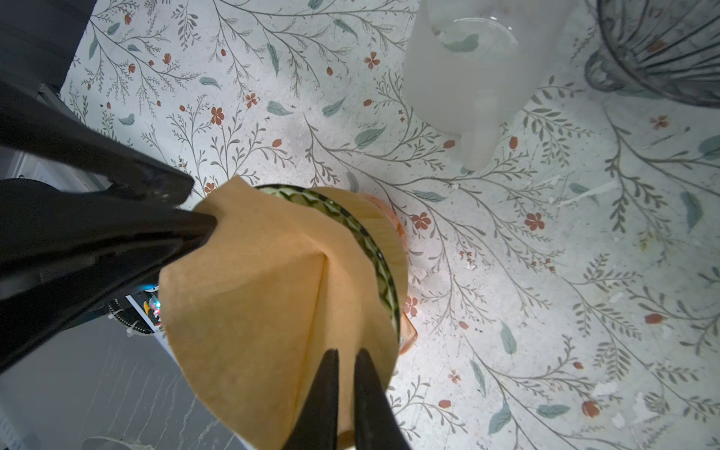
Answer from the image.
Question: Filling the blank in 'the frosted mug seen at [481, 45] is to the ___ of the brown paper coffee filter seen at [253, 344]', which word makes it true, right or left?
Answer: right

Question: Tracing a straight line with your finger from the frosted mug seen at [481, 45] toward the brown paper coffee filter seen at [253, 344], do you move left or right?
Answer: left

